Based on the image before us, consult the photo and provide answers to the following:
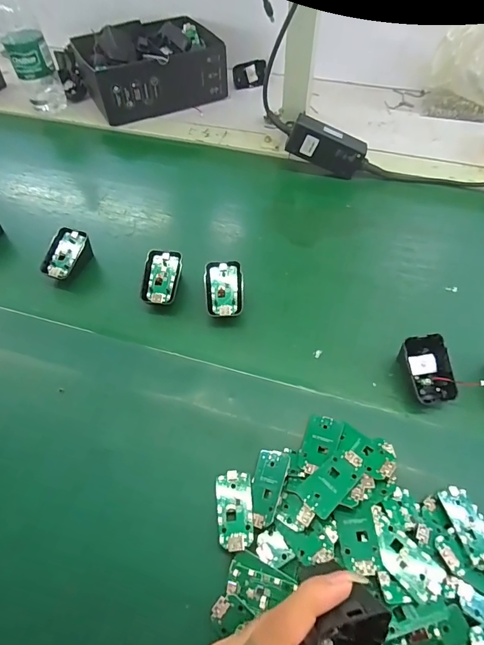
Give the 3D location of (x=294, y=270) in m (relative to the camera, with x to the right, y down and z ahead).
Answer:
(0.068, -0.068, 0.502)

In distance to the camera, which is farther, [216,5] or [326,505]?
[216,5]

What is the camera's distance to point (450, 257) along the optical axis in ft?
1.69

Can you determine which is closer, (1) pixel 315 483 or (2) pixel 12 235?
(1) pixel 315 483

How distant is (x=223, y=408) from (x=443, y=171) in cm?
51.4

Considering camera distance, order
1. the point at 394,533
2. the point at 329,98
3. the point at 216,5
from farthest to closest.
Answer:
the point at 216,5 > the point at 329,98 > the point at 394,533

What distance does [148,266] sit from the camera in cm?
47.4

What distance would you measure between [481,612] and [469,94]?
0.75 meters

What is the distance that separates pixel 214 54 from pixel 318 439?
0.69m

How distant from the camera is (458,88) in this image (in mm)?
659

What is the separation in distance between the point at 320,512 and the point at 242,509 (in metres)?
0.07

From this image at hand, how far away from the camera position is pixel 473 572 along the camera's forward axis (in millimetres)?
301

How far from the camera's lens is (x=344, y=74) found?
0.80 m

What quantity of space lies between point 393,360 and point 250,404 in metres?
0.17

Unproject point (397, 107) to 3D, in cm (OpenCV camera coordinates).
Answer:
(29.5, -40.9, 73.3)

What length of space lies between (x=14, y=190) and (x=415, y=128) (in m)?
0.69

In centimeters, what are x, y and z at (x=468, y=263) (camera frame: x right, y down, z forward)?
(29.9, -7.8, 51.0)

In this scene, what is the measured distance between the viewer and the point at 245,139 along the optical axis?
0.67 meters

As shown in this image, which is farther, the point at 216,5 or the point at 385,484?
the point at 216,5

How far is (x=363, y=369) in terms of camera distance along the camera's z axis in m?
0.42

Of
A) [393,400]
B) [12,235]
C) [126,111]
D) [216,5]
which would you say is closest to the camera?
[393,400]

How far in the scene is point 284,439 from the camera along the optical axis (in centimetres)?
37.3

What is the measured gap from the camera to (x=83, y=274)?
52.2 centimetres
